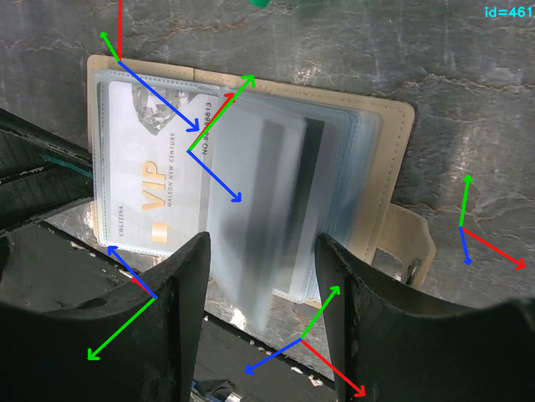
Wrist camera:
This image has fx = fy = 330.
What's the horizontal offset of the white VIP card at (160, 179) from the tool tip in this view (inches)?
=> left by 2.0 inches
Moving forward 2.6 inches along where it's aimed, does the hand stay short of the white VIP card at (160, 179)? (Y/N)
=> N
